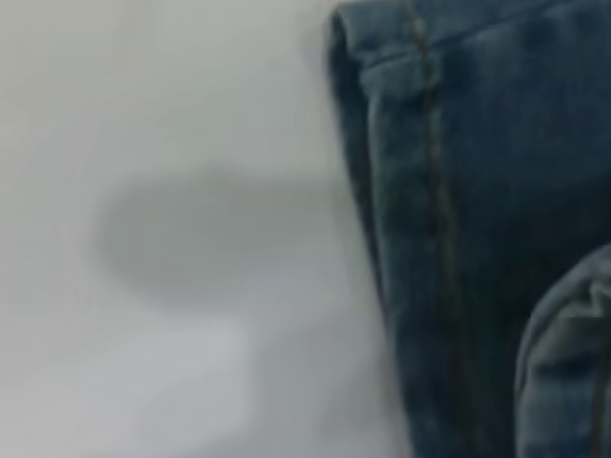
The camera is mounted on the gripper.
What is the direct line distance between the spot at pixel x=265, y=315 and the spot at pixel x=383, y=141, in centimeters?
about 6.5 cm
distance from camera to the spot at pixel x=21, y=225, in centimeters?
about 30.2 cm
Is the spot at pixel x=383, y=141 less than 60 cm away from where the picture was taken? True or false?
true
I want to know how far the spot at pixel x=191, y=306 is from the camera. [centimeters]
about 29.2 cm
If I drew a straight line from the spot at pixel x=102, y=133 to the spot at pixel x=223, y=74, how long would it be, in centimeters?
about 4.4 cm
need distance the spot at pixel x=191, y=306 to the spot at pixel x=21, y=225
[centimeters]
about 6.1 cm
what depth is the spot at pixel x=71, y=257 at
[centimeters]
about 29.9 cm
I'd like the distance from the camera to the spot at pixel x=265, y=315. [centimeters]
about 28.9 cm
